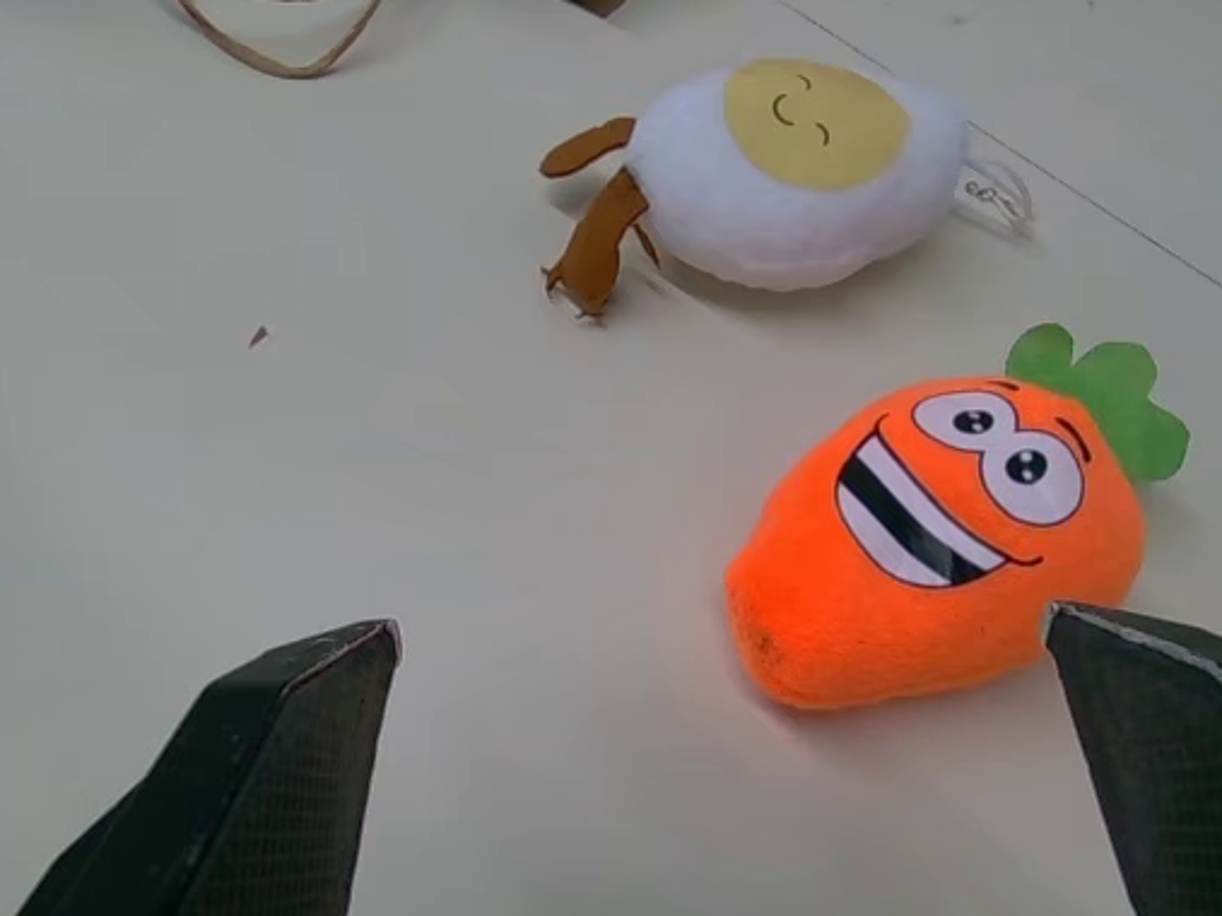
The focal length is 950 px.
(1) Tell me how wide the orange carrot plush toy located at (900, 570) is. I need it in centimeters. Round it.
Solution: About 6 cm
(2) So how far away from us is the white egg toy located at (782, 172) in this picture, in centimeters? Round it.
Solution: About 23 cm
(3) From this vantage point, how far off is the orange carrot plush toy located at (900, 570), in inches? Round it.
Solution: About 7 in
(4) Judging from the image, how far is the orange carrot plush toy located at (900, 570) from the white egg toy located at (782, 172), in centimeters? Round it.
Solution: About 11 cm
